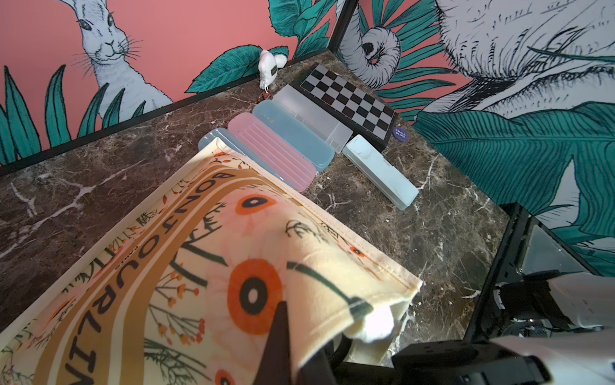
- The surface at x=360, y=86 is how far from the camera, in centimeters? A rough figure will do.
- Approximately 73 cm
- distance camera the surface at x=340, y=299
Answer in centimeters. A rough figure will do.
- Approximately 9 cm
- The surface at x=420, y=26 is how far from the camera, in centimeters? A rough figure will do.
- Approximately 64 cm
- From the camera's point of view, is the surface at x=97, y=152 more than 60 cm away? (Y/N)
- N
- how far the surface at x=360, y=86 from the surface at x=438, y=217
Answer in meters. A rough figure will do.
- Approximately 0.43 m
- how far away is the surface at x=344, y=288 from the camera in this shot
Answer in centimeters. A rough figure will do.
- Approximately 9 cm
